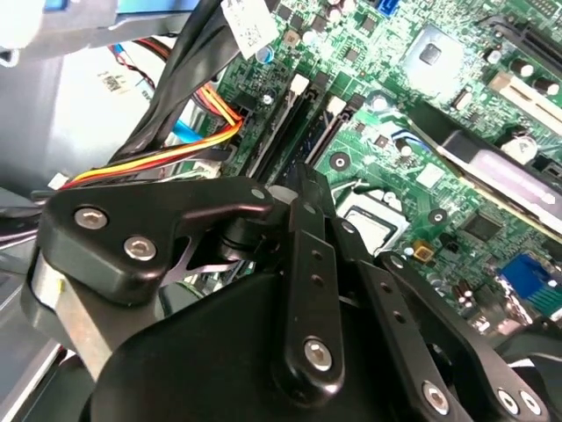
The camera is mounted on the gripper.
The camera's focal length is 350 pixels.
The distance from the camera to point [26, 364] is 0.153 m.
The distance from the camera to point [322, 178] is 0.165 m.
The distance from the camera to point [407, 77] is 0.179 m.
